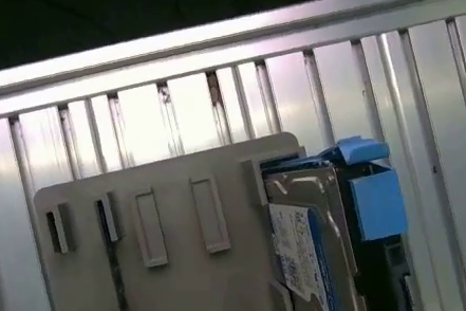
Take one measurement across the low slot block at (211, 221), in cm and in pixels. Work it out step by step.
Physical size ~ 5.5 cm
Edge pixels: (202, 179), (219, 252)
Apparent size = sqrt((219 - 202)**2 + (252 - 179)**2) = 75 px
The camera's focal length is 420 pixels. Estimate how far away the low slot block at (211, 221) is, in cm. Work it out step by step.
Depth = focal length * physical size / apparent size = 420 * 5.5 / 75 = 30.8 cm
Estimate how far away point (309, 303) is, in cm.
24.7
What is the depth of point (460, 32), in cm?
33.4
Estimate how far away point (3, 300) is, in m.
0.325
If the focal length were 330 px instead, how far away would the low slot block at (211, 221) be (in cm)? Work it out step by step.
Depth = focal length * physical size / apparent size = 330 * 5.5 / 75 = 24.2 cm
